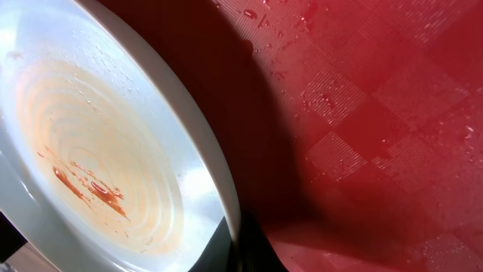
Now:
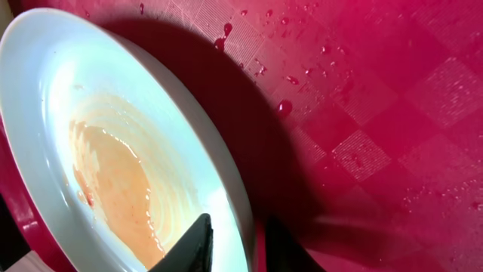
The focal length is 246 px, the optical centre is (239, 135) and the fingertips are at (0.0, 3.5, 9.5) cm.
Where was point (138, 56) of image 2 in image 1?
[88, 5]
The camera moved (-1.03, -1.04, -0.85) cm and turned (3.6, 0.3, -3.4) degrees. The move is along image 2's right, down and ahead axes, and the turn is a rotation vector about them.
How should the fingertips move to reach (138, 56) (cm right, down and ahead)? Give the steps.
Same point in image 1: (88, 5)
Lens distortion: small
Corrected for the turn = (88, 5) rotated by (-3.6, -0.3, 3.4) degrees = (98, 15)
Shift in y = 15 - 56 = -41 px
Pixels from centre = 15 - 135 = -120 px
Depth = (focal length * move down - pixels from centre * move ahead) / shift = (246 * (-1.04) - (-120) * (-0.85)) / (-41) = (-255.84 - 102) / (-41) = -357.84 / (-41) = 8.7 cm
Right of the camera = (x - centre x) * depth / focal length = (138 - 239) * 8.7 / 246 = -3.6 cm
Down from the camera = (y - centre y) * depth / focal length = (56 - 135) * 8.7 / 246 = -2.8 cm
From the fingertips = (right, down, depth) - fingertips = (-3.6, -2.8, 8.7) - (0.0, 3.5, 9.5) = (-3.6, -6.3, -0.8) cm
Is that point where the fingertips would close? no
